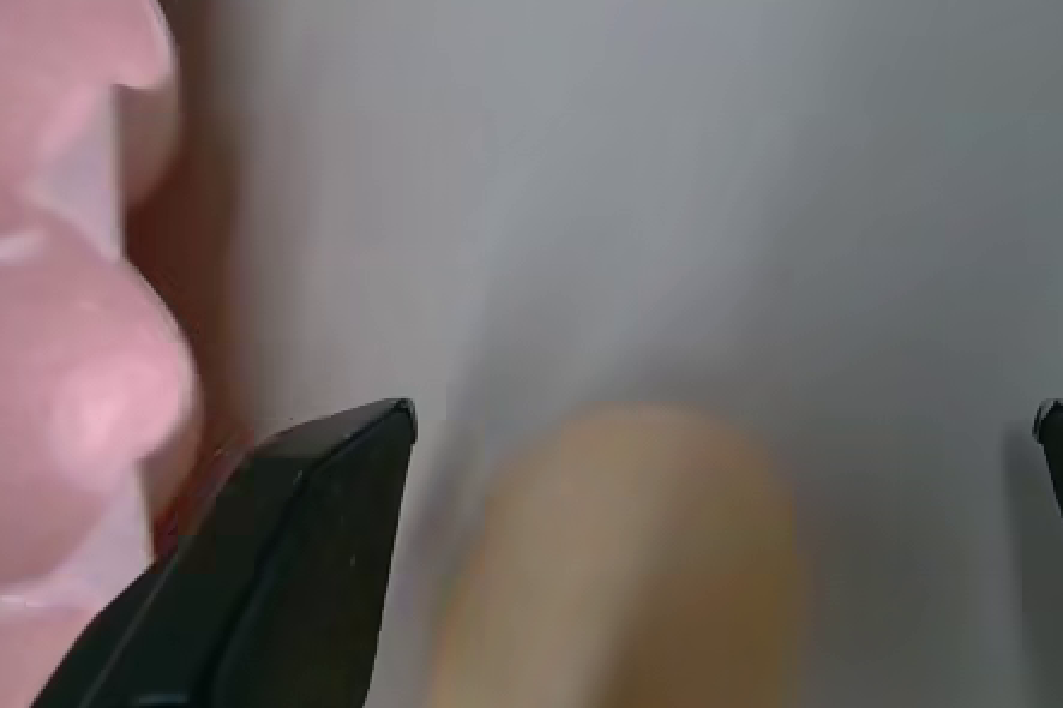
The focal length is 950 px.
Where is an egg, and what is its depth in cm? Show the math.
Position in the image: (615, 625)
Edge pixels: (438, 614), (796, 646)
Apparent size = sqrt((796 - 438)^2 + (646 - 614)^2) = 359 px
Actual size ≈ 4.1 cm
Distance from the camera = focal length * actual size / apparent size = 950 * 4.1 / 359 = 10.8 cm
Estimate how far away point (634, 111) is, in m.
0.127
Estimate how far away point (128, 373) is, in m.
0.116
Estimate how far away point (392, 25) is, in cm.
13.8
